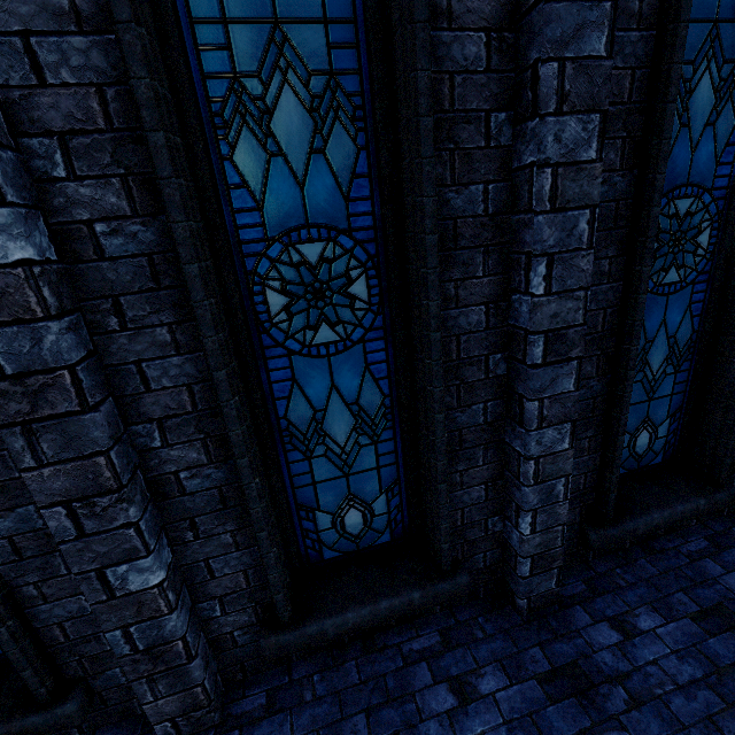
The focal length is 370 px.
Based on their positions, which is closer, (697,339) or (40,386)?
(40,386)

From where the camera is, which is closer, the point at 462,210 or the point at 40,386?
the point at 40,386

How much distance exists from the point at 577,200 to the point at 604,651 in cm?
346

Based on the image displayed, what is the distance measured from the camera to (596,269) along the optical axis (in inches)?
105

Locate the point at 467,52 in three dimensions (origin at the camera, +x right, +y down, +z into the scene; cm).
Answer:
(55, -174, 203)

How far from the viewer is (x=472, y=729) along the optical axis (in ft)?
8.57

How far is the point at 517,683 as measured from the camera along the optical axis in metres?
2.84

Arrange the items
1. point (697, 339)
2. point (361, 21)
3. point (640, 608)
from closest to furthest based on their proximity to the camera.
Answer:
point (361, 21) < point (640, 608) < point (697, 339)

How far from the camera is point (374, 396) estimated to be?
282cm

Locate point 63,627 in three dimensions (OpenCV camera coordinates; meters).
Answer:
(-2.08, 1.78, 2.52)

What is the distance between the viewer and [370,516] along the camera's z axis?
3170 millimetres

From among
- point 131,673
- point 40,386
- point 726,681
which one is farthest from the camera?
point 726,681

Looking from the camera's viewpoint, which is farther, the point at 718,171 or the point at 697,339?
the point at 697,339

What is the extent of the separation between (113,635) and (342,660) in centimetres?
180

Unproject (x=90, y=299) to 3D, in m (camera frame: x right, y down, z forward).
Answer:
(-1.47, -0.36, 1.95)

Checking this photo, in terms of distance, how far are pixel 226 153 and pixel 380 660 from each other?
3932mm

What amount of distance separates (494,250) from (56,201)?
2438mm

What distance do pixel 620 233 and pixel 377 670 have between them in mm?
3885

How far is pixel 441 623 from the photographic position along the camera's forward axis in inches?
131

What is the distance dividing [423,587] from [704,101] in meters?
4.33

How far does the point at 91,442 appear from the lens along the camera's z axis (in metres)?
1.92

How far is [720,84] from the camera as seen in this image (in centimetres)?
271

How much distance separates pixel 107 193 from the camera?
5.99 feet
